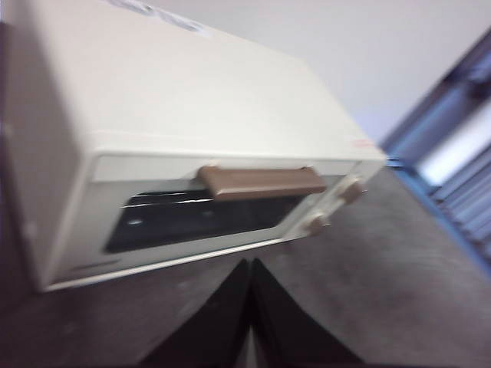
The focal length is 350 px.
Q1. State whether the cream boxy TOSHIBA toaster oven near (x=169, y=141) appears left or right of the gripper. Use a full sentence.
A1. The side of the gripper that the cream boxy TOSHIBA toaster oven near (x=169, y=141) is on is the left.

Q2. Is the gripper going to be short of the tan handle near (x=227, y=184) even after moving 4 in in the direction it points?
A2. Yes

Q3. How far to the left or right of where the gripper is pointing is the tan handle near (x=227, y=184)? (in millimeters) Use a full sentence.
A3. Laterally, the tan handle near (x=227, y=184) lies away from the gripper tips by 19 mm to the left.

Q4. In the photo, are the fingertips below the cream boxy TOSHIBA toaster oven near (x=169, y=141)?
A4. Yes.

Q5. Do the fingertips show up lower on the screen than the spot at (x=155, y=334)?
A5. No.

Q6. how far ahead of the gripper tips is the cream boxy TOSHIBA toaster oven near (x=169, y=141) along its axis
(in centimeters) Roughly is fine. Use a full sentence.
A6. The forward distance from the fingertips along the gripper's axis to the cream boxy TOSHIBA toaster oven near (x=169, y=141) is 13 cm.

